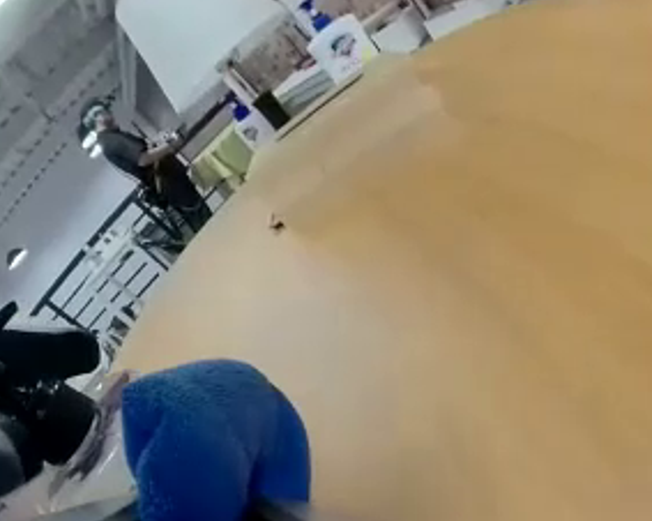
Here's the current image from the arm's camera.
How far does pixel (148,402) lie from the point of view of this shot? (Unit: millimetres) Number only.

74

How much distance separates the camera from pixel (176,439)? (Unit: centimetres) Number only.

6.8

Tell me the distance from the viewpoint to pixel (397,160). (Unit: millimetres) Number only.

386

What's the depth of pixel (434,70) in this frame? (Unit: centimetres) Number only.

53.8

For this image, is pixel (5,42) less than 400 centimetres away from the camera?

Yes

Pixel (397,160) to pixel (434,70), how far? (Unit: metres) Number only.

0.257

